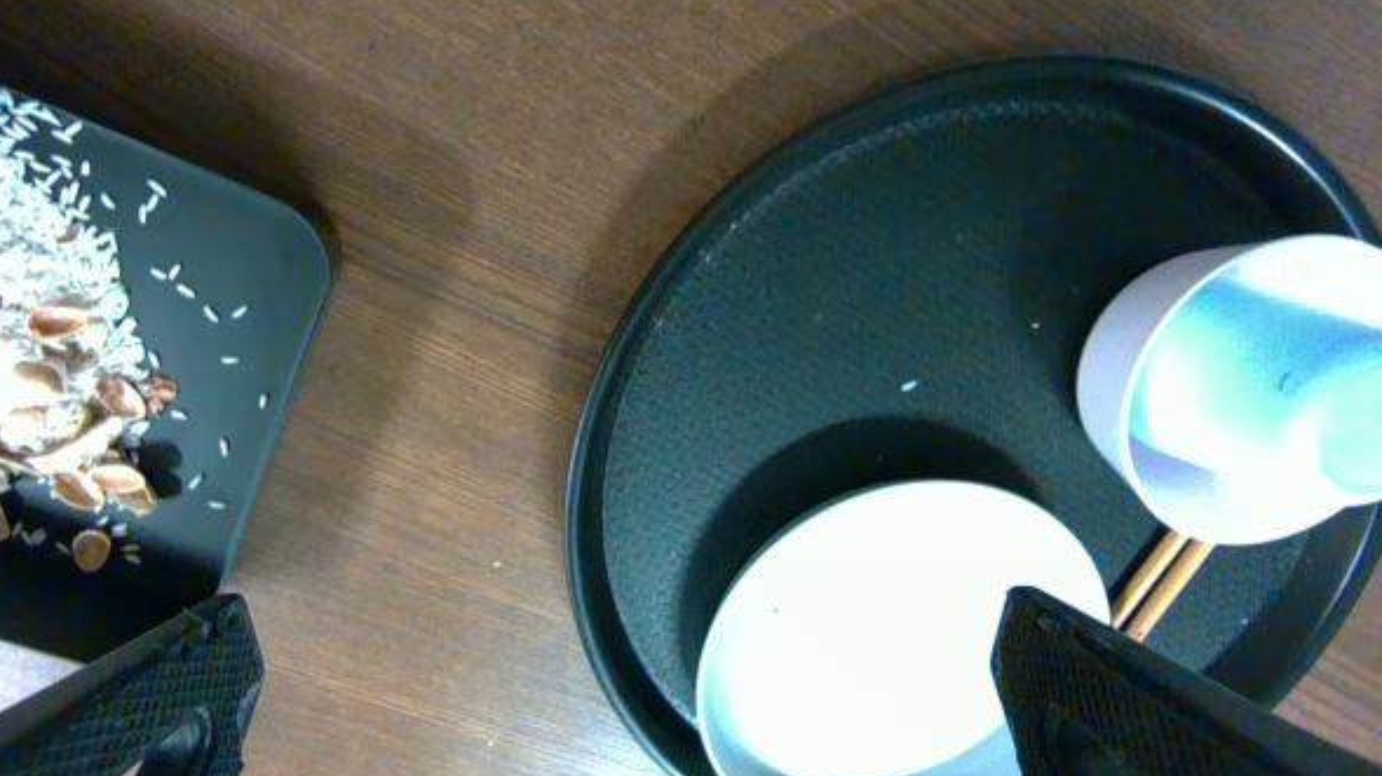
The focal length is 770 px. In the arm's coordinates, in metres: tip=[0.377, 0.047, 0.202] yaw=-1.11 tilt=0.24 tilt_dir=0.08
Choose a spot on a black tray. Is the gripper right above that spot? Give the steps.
Black tray: at (916, 254)
Where the gripper would land: (584, 324)
Error right in the picture ≈ 0.133 m
Error up in the picture ≈ 0.029 m
Picture right, in the arm's axes = (cos(yaw), sin(yaw)) = (cos(-1.11), sin(-1.11)) = (0.445, -0.896)
Picture up, in the arm's axes = (-sin(yaw), cos(yaw)) = (0.896, 0.445)
Move = error right × picture right + error up × picture up = 0.133 × (0.445, -0.896) + 0.029 × (0.896, 0.445) = (0.085, -0.106) m
Goal = tip + move = (0.377, 0.047) + (0.085, -0.106) = (0.462, -0.059) m
Length of the move = √(0.085² + (-0.106)²) = 0.136 m
Lined up (within 0.02 m)? 0.136 ≥ 0.02, so no
